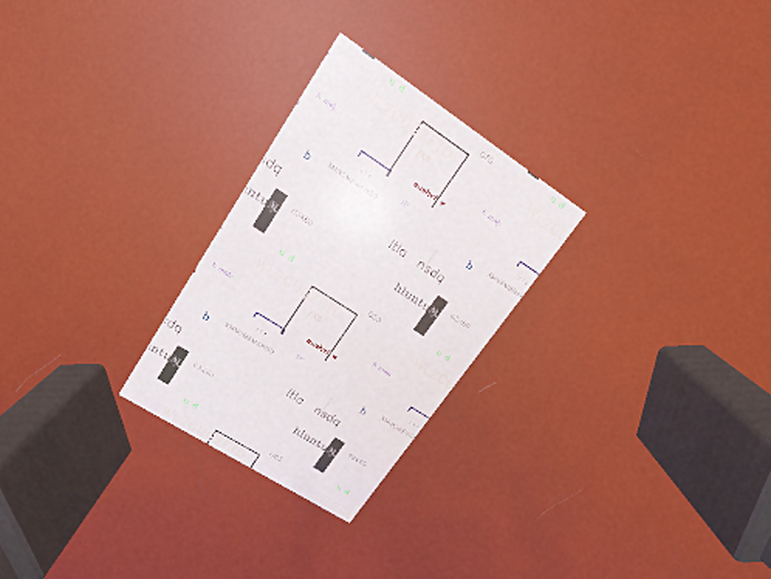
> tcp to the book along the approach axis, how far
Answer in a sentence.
Along where the gripper points, the separation between its tips and the book is 14.4 cm.
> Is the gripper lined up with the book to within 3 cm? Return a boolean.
False
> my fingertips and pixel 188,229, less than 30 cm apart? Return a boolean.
True
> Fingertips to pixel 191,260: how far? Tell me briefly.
Distance from the fingertips to pixel 191,260: 19.2 cm.
